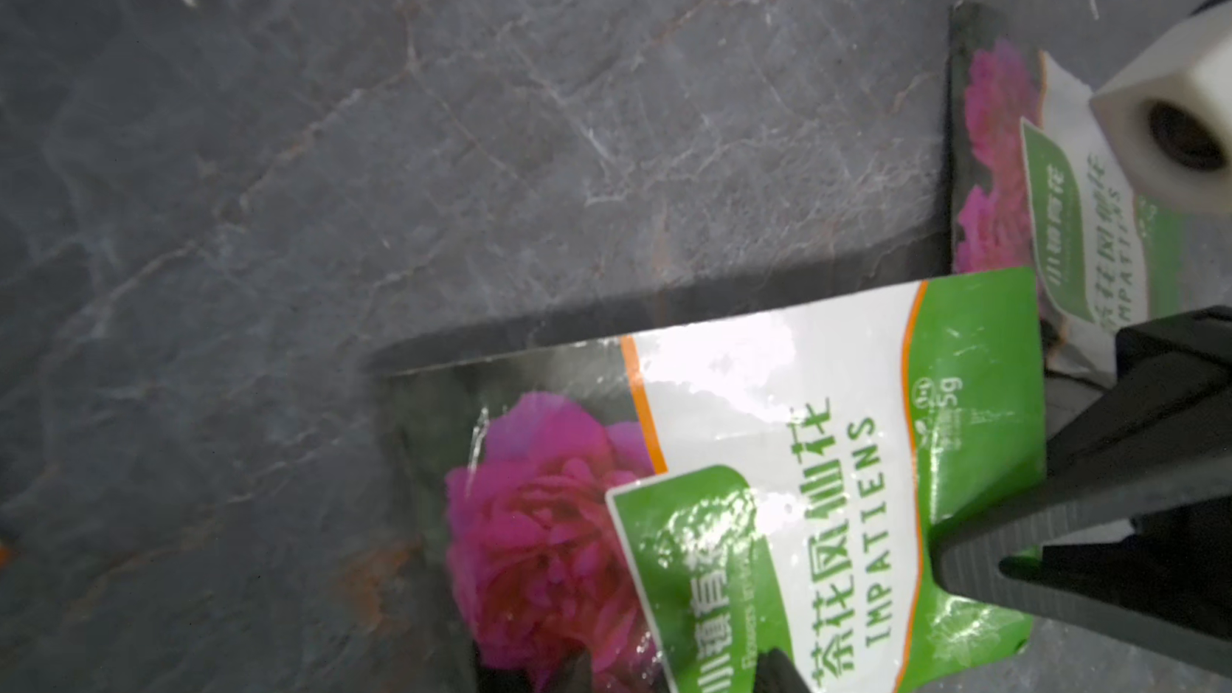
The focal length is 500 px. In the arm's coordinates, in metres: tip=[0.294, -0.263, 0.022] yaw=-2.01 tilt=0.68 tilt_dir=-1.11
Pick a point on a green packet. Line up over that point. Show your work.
Green packet: at (687, 494)
Going straight down, the gripper lands at: (660, 654)
Error right in the image ≈ 0.005 m
Error up in the image ≈ 0.030 m
Image right, in the arm's axes = (cos(yaw), sin(yaw)) = (cos(-2.01), sin(-2.01)) = (-0.425, -0.905)
Image up, in the arm's axes = (-sin(yaw), cos(yaw)) = (0.905, -0.425)
Move = error right × image right + error up × image up = 0.005 × (-0.425, -0.905) + 0.030 × (0.905, -0.425) = (0.025, -0.017) m
New position = tip + move = (0.294, -0.263) + (0.025, -0.017) = (0.319, -0.280) m
Length of the move = √(0.025² + (-0.017)²) = 0.030 m
Lined up before the move (within 0.02 m)? 0.030 ≥ 0.02, so no
